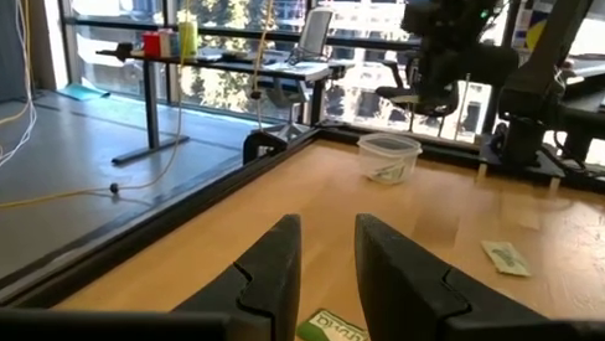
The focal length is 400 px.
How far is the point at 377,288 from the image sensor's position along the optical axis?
0.279 feet

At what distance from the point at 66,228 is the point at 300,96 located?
4.679ft

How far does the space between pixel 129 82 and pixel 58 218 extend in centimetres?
248.7

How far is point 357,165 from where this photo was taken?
27.90 inches

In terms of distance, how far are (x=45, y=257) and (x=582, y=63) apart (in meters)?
2.187

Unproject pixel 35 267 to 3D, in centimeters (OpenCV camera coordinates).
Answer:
(-114.6, 41.6, 165.1)

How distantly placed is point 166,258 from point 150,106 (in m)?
2.745

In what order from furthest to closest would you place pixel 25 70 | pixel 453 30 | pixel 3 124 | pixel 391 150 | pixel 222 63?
pixel 25 70
pixel 3 124
pixel 222 63
pixel 391 150
pixel 453 30

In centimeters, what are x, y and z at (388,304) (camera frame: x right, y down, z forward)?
(1.6, 2.6, 7.9)

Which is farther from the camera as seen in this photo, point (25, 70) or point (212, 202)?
point (25, 70)

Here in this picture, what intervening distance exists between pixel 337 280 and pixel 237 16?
3.374 m

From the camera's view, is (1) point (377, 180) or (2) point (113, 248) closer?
(2) point (113, 248)

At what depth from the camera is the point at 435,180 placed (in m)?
0.672

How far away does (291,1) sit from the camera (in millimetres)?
3237

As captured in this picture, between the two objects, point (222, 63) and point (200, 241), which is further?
point (222, 63)

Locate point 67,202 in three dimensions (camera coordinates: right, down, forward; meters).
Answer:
(-1.329, 0.183, 2.186)

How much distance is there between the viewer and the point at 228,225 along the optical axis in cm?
49.0

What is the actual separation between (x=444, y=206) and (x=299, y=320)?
0.321 meters

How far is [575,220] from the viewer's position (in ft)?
1.882

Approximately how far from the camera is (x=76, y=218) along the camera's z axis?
80.42 inches

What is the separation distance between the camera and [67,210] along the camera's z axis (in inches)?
83.27

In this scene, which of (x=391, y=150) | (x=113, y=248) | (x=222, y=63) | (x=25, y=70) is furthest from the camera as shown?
(x=25, y=70)

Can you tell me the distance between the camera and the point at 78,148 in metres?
2.965
